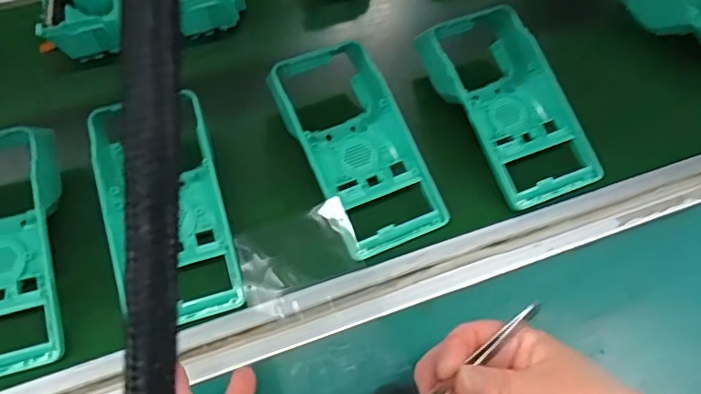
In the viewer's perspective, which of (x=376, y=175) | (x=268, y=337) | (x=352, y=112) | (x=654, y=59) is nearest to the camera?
(x=268, y=337)

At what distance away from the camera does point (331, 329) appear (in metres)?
0.348

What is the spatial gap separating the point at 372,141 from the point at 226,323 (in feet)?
0.586

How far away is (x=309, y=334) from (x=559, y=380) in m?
0.157

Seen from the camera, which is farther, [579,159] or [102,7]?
[102,7]

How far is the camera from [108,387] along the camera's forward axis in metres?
0.334

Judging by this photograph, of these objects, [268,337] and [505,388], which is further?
[268,337]

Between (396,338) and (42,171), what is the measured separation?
278 millimetres

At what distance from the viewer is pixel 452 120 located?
458mm

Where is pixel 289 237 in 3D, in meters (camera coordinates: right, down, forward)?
(-0.045, 0.030, 0.383)

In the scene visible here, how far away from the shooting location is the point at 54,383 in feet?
1.081

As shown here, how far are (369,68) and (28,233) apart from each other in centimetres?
28.5

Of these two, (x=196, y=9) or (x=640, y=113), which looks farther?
(x=640, y=113)

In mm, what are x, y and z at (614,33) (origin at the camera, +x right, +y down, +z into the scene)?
(280, -173, 550)

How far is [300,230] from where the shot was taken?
15.23 inches

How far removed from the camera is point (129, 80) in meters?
0.507

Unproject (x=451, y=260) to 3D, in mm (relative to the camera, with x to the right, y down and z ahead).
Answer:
(74, 47, 378)

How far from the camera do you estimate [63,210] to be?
0.401m

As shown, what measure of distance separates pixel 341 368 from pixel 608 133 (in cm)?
44.2

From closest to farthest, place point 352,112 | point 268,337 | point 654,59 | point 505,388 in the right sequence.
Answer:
point 505,388 < point 268,337 < point 352,112 < point 654,59

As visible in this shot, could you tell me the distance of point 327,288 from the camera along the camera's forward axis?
14.35 inches

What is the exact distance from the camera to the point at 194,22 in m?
0.502

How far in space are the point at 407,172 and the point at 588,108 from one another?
315mm
